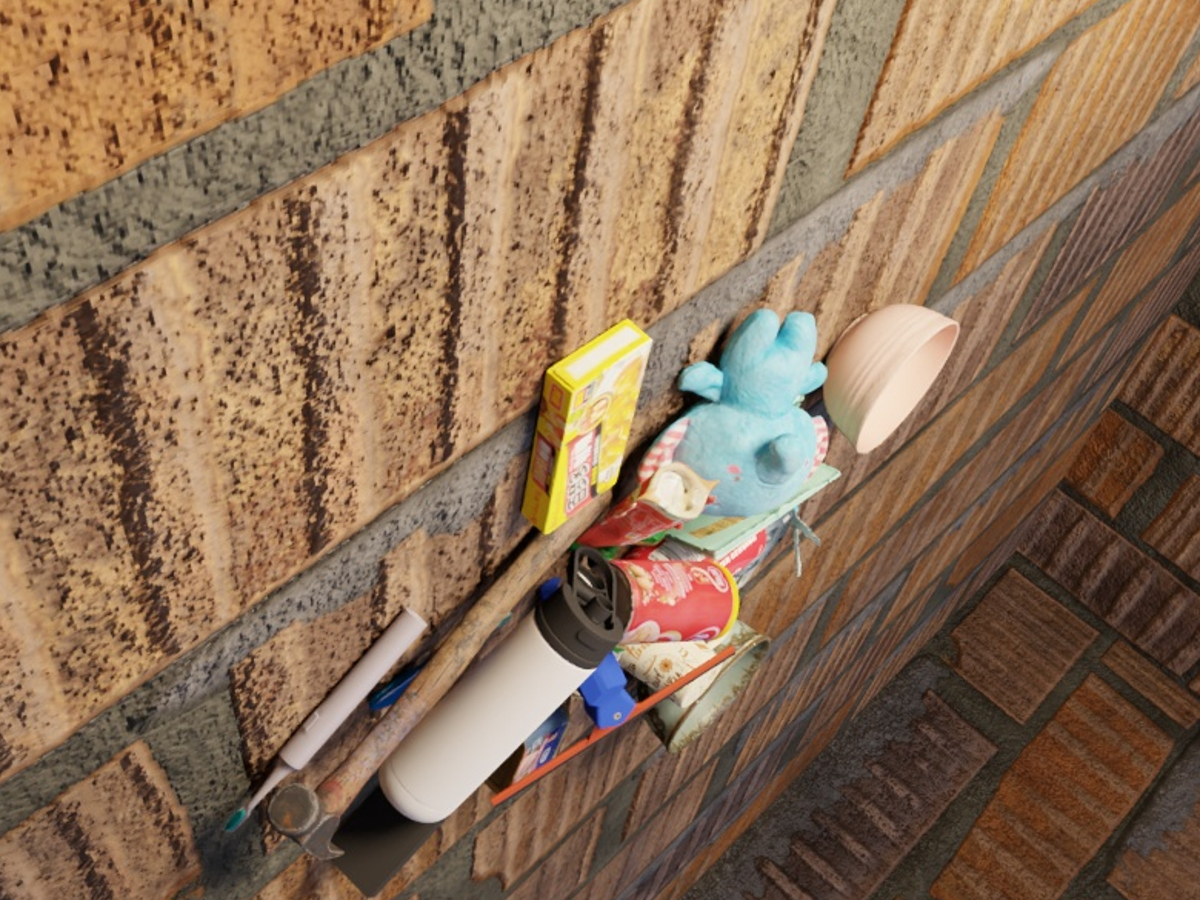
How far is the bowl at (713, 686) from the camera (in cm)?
148.9
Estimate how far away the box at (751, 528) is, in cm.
122.4
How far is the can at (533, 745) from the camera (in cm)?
125.2
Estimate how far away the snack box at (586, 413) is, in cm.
94.2
